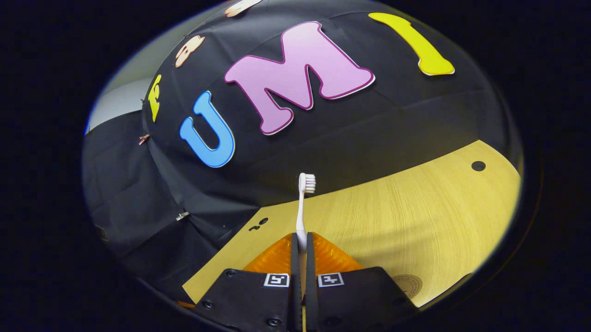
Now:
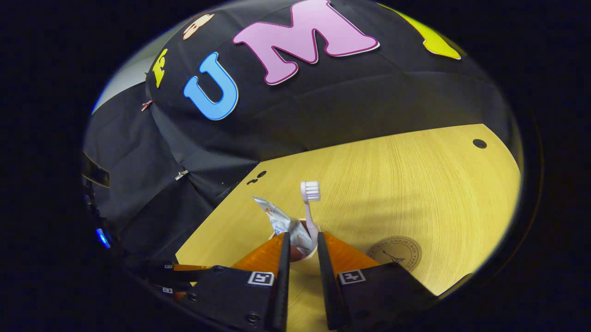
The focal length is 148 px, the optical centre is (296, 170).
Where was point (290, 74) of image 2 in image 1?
[286, 123]
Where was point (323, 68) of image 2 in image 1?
[319, 114]
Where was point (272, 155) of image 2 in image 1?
[272, 201]
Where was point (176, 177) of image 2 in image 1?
[177, 217]
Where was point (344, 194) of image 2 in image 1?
[348, 244]
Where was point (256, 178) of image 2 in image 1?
[258, 225]
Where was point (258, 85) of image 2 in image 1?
[254, 133]
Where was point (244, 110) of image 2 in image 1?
[241, 159]
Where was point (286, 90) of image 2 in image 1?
[282, 140]
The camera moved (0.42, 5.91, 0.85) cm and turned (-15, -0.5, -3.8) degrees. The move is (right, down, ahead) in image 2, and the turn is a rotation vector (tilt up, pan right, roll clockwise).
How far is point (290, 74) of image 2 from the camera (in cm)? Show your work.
Match in image 1: (286, 123)
Lens distortion: too large to triangulate
Depth ≈ 36.5 cm
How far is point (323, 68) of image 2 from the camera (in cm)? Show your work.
Match in image 1: (319, 114)
Lens distortion: too large to triangulate
Depth ≈ 32.4 cm
